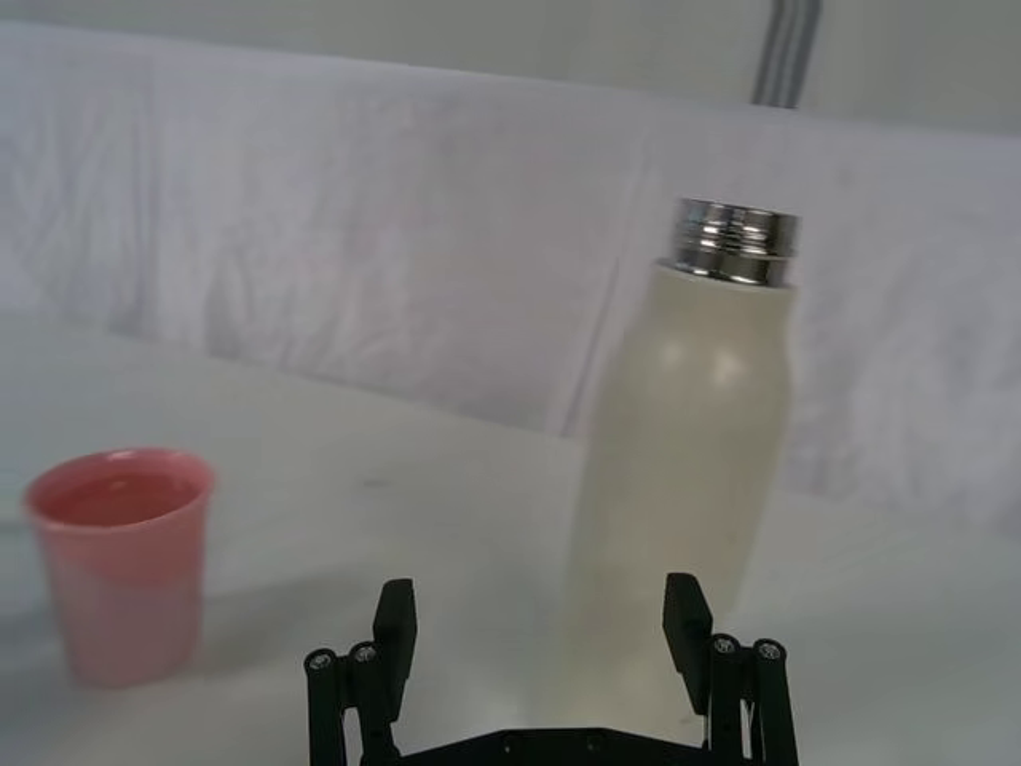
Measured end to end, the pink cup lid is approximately 101 mm.
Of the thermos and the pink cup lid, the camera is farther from the pink cup lid.
